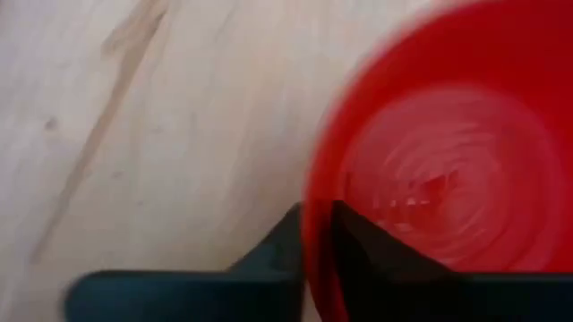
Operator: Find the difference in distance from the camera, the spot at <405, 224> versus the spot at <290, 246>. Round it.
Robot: I'd say 5 cm.
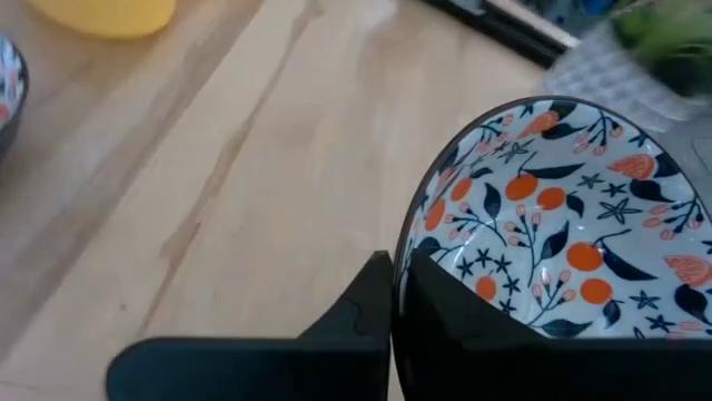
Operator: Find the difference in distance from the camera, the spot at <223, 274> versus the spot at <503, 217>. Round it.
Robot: I'd say 7 cm.
